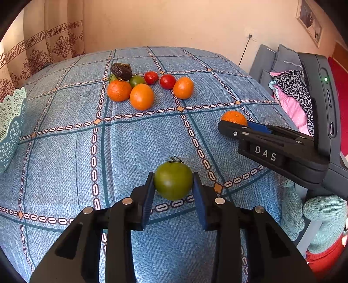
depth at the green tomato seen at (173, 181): 0.10 meters
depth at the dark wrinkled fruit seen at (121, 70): 0.18 meters
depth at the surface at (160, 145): 0.16 meters
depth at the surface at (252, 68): 1.16 meters
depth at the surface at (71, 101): 0.18 meters
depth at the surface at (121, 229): 0.05 meters
